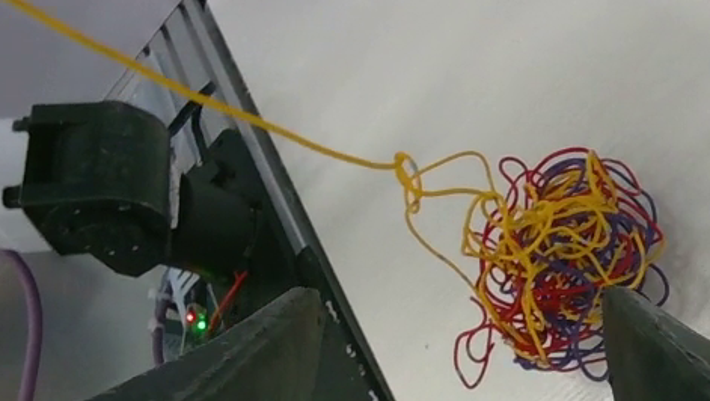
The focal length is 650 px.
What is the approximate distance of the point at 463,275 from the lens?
1.162 feet

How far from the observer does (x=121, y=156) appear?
0.386m

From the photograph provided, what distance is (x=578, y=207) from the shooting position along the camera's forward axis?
0.266 meters

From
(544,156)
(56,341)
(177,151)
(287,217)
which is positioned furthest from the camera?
(56,341)

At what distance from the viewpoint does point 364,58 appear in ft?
1.549

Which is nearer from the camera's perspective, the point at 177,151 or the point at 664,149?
the point at 664,149

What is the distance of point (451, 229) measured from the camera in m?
0.370

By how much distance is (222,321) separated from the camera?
0.466 metres

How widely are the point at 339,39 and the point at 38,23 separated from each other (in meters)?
0.328

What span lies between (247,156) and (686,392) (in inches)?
17.78

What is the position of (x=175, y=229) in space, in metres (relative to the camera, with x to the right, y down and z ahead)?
(-0.107, 0.018, 0.421)

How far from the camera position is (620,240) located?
0.263 metres

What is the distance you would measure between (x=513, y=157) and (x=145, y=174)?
0.676 ft

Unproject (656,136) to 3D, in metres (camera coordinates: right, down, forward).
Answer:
(0.148, -0.032, 0.301)

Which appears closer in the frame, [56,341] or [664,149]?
[664,149]

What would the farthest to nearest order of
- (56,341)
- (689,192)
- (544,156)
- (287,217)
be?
(56,341) > (287,217) > (544,156) > (689,192)

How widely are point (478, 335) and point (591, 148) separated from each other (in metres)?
0.114

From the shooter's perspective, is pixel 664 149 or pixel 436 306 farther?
pixel 436 306

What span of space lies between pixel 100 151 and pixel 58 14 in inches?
13.53

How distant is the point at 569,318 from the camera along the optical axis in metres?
0.265

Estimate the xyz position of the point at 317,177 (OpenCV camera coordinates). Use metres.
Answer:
(-0.024, -0.016, 0.465)

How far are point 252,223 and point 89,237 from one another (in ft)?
0.360

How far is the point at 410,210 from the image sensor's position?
1.296ft
